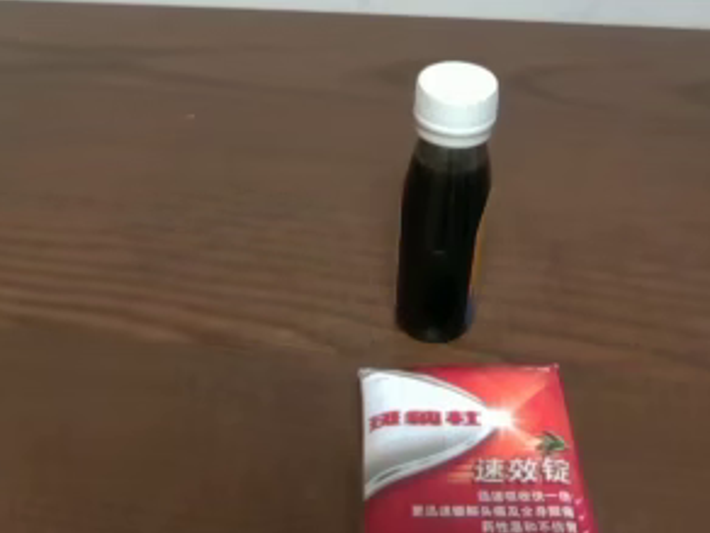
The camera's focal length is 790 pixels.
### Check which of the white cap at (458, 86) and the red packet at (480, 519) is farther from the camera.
The farther one is the white cap.

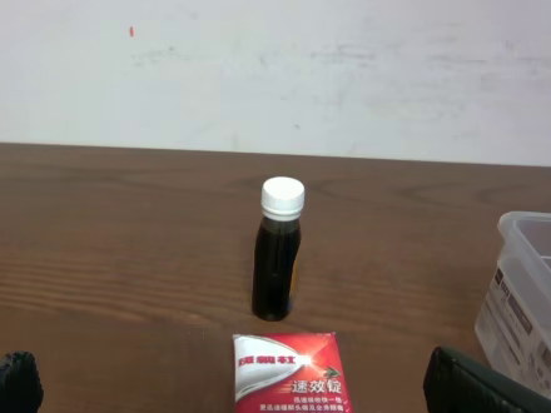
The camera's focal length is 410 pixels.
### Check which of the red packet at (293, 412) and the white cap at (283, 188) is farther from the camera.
The farther one is the white cap.

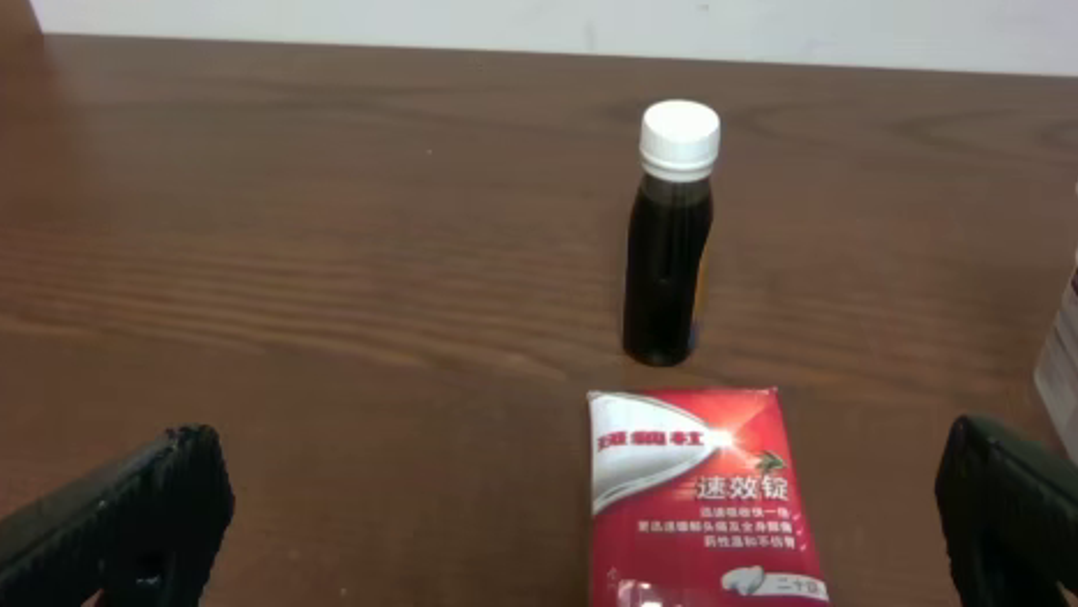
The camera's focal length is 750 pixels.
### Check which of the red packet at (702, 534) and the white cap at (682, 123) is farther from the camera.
The farther one is the white cap.

